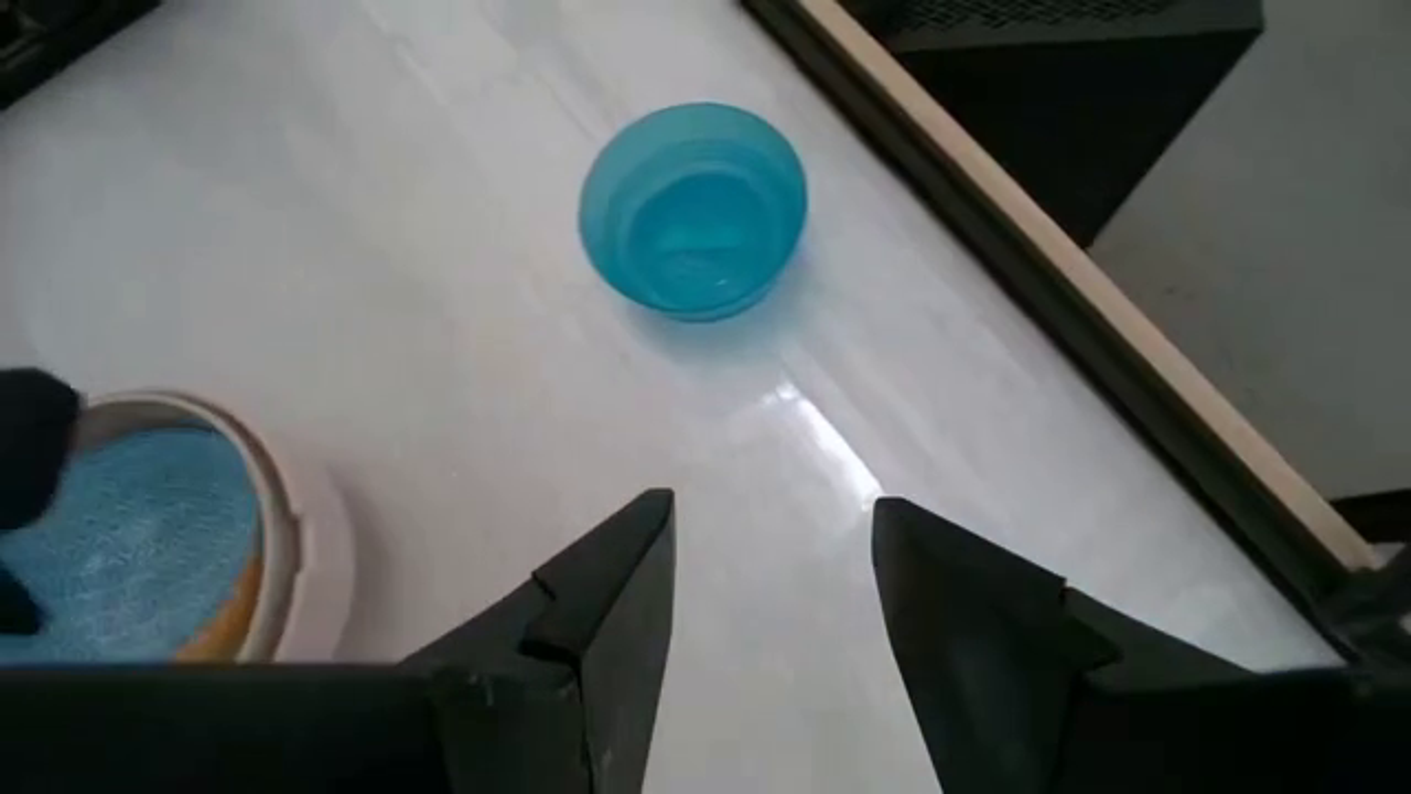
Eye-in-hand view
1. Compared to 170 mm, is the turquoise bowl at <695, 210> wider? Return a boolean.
false
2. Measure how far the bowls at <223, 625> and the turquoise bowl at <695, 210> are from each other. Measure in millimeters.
303 mm
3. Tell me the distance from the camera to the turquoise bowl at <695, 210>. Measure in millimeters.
411 mm
